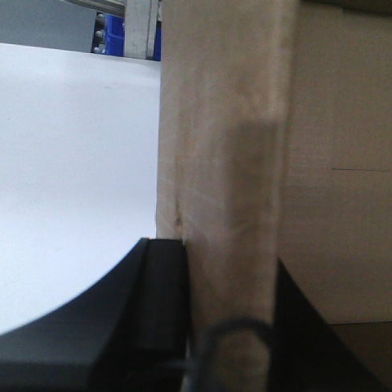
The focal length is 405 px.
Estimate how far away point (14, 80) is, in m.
0.659
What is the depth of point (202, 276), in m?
0.092
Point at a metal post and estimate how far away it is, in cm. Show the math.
Pixel: (141, 28)
Edge pixels: (124, 28), (155, 30)
Span in pixels = √((155 - 124)² + (30 - 28)²) = 31 px
True span ≈ 5.5 cm
Distance = focal length × true span / span in pixels = 405 × 5.5 / 31 = 71.9 cm
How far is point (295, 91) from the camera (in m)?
0.334
